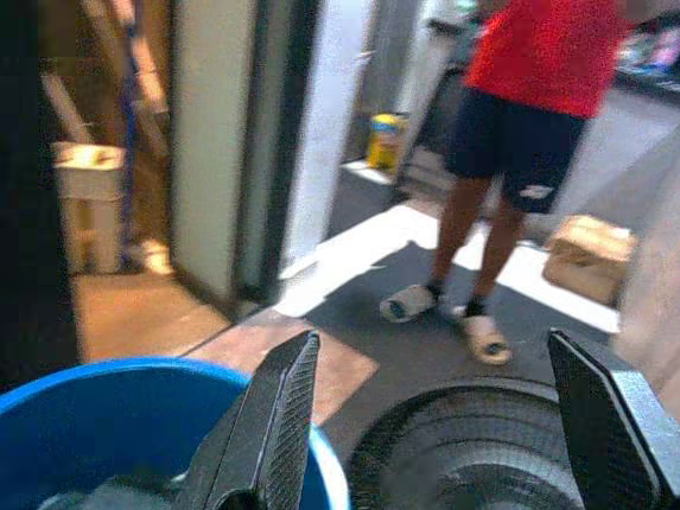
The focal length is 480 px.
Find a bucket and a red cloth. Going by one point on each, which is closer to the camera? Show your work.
Bucket: at (62, 418), depth ≈ 41.0 cm
Red cloth: at (547, 52), depth ≈ 107.5 cm
Comparison: 41.0 < 107.5
Answer: bucket
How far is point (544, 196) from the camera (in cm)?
122.3
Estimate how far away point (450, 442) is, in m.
0.437
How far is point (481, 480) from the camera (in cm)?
42.7
